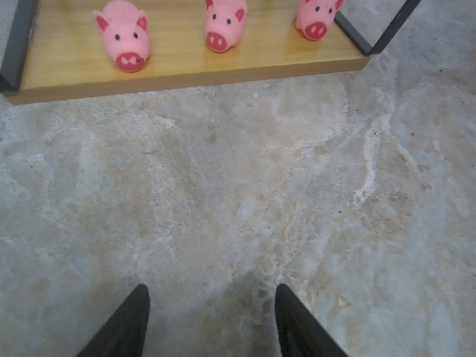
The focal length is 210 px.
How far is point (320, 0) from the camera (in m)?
0.170
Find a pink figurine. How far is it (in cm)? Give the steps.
Pixel: (121, 21)
Edges: (103, 42), (147, 25)
Size in the image = sqrt((147 - 103)**2 + (42 - 25)**2) = 47 px
True size ~ 3.0 cm
Depth = focal length * true size / size in the image = 210 * 3.0 / 47 = 13.4 cm
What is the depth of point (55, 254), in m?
0.106
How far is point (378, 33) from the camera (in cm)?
22.8
